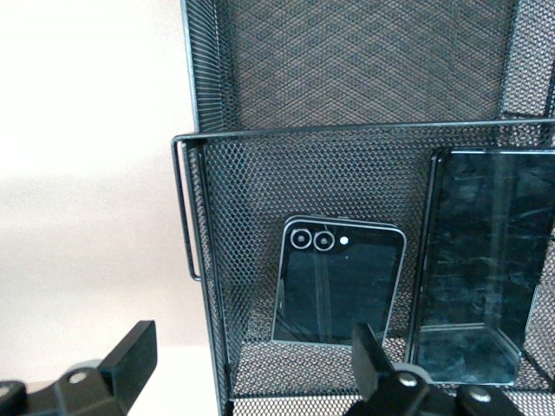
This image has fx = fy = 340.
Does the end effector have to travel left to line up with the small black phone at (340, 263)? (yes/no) no
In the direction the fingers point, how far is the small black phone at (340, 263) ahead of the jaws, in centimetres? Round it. 5cm
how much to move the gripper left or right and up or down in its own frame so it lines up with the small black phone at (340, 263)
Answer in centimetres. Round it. 5cm right, 2cm up
